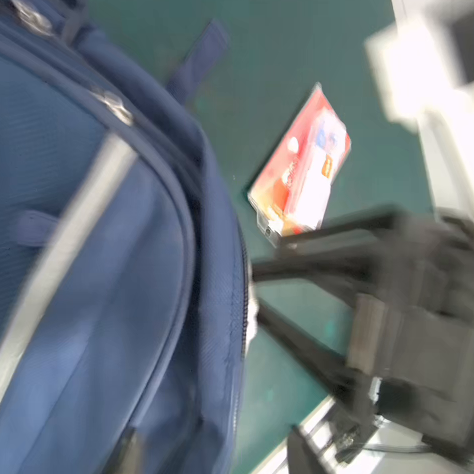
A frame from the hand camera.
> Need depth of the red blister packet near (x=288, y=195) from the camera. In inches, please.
13.9 in
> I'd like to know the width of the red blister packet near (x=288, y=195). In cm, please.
7.2 cm
